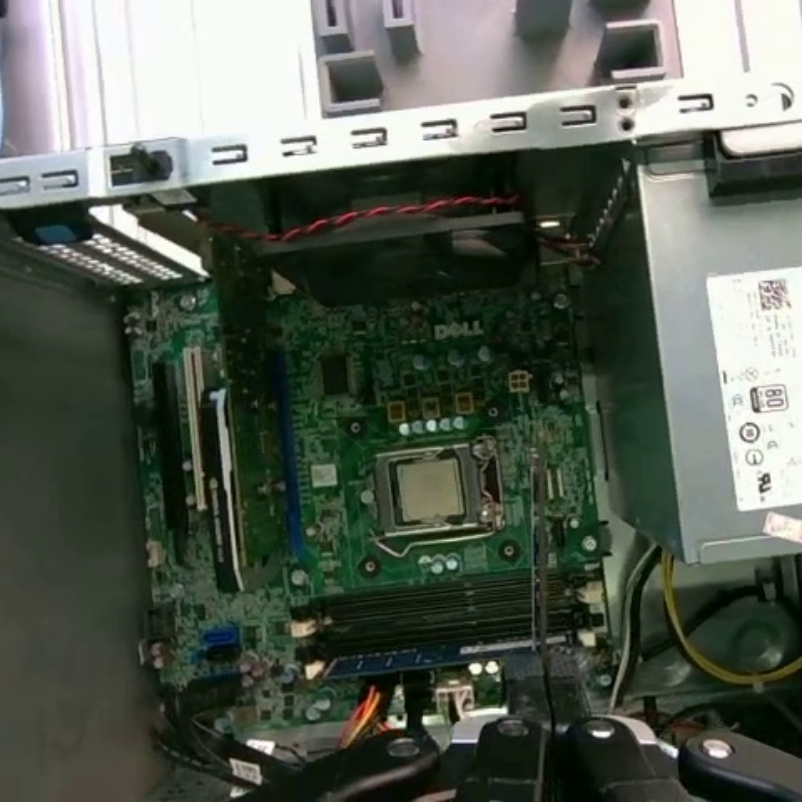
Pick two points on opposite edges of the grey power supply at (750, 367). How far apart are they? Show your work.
Physical span: about 11.6 cm
Endpoints: (733, 204), (771, 554)
Span in the image = sqrt((771 - 733)^2 + (554 - 204)^2) = 352 px
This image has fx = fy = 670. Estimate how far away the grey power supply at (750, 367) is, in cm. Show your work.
Depth = focal length * physical span / span in the image = 670 * 11.6 / 352 = 22.1 cm
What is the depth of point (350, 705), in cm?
34.8
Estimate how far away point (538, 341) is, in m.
0.361
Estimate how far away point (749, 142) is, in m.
0.209
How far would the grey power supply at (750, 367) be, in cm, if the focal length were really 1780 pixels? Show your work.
Depth = focal length * physical span / span in the image = 1780 * 11.6 / 352 = 58.7 cm
